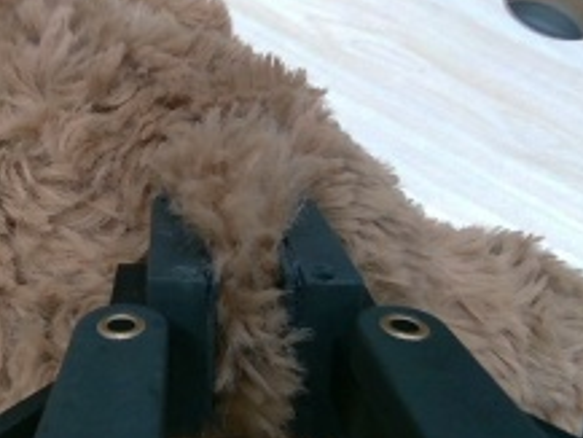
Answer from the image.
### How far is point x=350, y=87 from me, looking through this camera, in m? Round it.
0.28

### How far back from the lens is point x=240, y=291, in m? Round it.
0.08

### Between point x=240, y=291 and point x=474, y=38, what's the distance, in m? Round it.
0.26

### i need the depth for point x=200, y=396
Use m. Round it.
0.08

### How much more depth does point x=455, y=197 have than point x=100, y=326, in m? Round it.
0.19

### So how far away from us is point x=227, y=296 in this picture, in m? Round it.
0.08

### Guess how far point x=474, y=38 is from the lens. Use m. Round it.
0.31

